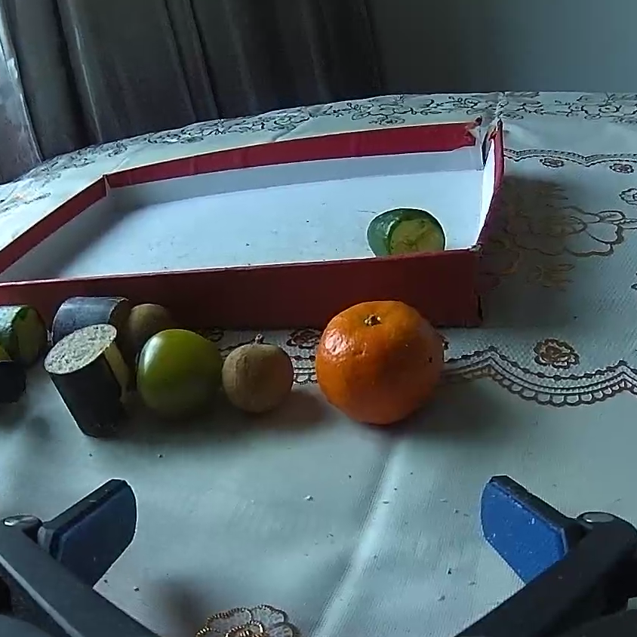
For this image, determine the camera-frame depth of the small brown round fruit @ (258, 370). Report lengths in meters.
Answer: 0.200 meters
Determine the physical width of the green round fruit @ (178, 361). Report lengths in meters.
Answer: 0.032 meters
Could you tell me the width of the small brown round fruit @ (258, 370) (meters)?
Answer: 0.025 meters
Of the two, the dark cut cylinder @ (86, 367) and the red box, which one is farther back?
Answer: The red box
